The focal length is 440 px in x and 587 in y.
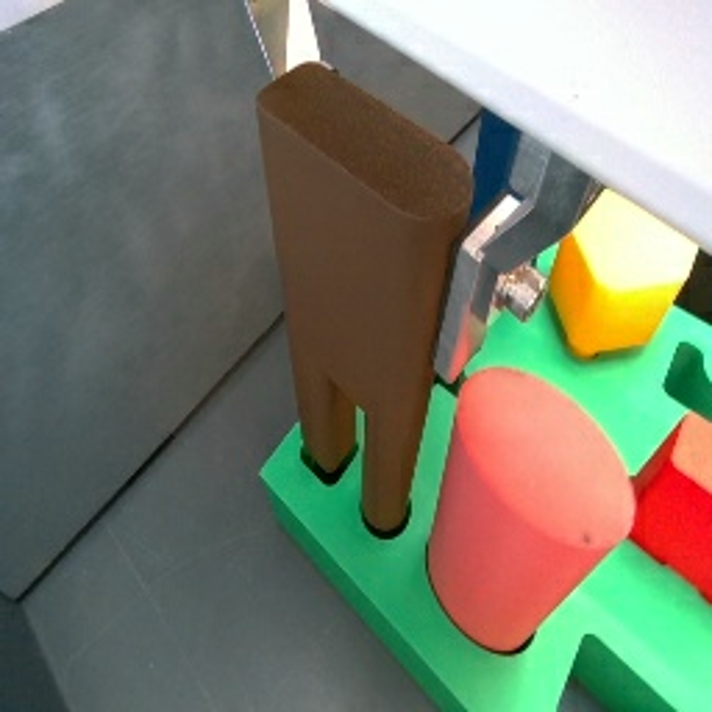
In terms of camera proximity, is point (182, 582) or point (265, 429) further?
point (265, 429)

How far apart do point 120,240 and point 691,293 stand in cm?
40.3

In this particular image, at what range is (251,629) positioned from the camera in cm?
24.9

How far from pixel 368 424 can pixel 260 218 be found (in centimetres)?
19.9

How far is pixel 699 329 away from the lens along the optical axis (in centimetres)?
26.6

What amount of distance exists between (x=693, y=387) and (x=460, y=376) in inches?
5.72

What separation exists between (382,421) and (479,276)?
2.97 inches

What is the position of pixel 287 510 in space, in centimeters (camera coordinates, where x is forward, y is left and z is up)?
(23.3, 3.2, -6.1)

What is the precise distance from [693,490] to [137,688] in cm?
28.1

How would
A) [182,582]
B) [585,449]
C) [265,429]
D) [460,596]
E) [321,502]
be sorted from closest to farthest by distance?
[585,449] → [460,596] → [321,502] → [182,582] → [265,429]

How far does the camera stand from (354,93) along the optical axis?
13.7 cm

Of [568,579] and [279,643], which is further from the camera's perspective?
[279,643]

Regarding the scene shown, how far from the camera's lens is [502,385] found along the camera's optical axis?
13.7 centimetres

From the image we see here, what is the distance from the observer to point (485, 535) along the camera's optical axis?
0.133 m

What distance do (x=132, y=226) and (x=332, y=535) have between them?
20.7 cm

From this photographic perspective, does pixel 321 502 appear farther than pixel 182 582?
No

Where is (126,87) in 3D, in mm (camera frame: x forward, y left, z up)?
(292, 150, 138)

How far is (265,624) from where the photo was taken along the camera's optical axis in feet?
0.822

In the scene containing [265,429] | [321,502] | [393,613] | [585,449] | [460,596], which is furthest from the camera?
[265,429]

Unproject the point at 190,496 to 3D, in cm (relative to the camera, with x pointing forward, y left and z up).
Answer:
(29.0, 10.5, -6.9)

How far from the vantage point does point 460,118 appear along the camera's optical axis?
17.89 inches

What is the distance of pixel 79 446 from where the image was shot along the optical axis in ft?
0.908

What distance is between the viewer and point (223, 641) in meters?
0.248
